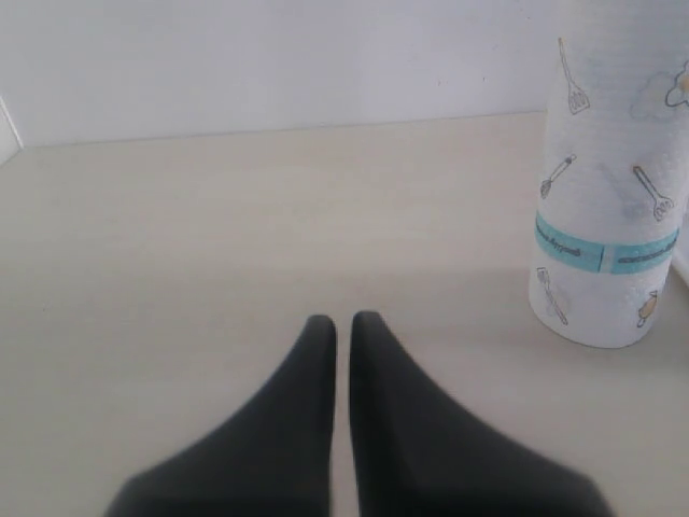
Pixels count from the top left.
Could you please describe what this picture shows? A roll of white paper towels printed with kitchen utensils stands on the right of a plain beige surface, with a pale wall behind and two dark gripper fingers in the foreground.
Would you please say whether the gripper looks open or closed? The gripper looks nearly closed, with only a narrow gap between its fingertips.
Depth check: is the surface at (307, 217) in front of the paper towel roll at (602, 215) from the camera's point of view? no
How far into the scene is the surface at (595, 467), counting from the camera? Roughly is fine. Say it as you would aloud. twenty-seven centimetres
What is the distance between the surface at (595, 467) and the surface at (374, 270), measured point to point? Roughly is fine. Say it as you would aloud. twenty centimetres
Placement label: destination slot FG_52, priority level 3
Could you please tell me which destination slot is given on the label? FG_52
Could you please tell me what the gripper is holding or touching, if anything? The gripper does not appear to be holding or touching anything.
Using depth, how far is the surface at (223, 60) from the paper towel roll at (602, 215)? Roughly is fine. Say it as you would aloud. forty-eight centimetres
